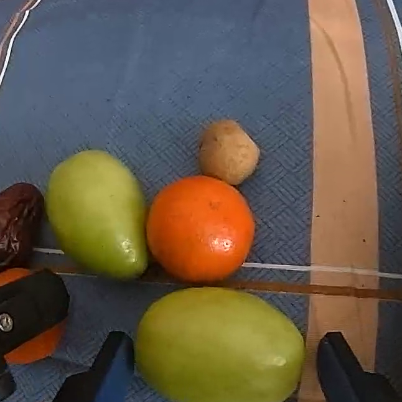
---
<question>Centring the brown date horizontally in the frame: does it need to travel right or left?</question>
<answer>Right.</answer>
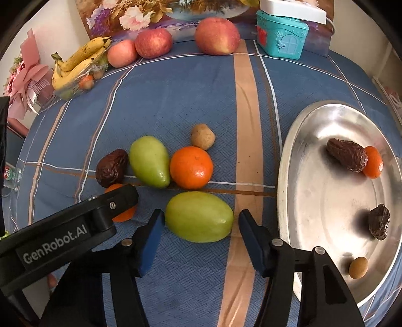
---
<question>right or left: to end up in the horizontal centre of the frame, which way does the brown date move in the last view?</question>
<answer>Right.</answer>
